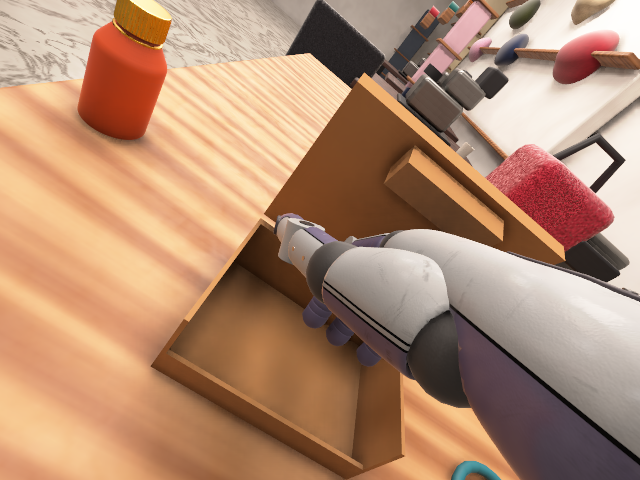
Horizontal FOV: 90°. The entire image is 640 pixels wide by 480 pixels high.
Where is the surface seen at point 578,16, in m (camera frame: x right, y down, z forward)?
(2.020, -1.747, 2.509)

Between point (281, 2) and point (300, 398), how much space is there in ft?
28.971

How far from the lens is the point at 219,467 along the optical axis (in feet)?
0.627

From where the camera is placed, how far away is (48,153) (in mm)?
262

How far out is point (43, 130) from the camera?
274 millimetres

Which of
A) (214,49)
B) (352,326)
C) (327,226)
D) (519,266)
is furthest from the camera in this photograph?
(214,49)

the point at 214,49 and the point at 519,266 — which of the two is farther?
the point at 214,49

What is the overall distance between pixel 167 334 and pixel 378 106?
0.201 meters

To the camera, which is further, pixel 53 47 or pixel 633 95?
pixel 633 95

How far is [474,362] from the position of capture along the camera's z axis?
2.54 inches

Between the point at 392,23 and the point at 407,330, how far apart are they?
27.892 ft

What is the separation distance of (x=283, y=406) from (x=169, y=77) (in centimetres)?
47.0

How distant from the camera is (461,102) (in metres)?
1.958

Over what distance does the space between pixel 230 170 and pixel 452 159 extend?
297 mm

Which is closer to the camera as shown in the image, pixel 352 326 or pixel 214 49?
pixel 352 326

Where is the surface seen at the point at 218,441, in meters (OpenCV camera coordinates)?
(-0.063, 0.125, 0.200)

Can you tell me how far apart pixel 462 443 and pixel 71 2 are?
281.9cm

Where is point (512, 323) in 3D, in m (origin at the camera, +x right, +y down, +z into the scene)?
(0.036, 0.016, 0.061)

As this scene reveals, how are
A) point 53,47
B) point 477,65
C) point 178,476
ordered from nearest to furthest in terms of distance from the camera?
1. point 178,476
2. point 53,47
3. point 477,65

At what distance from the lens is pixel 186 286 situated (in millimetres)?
258

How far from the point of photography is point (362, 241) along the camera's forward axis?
16.6 cm

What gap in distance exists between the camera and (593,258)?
36.89 inches

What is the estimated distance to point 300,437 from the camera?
0.703 ft
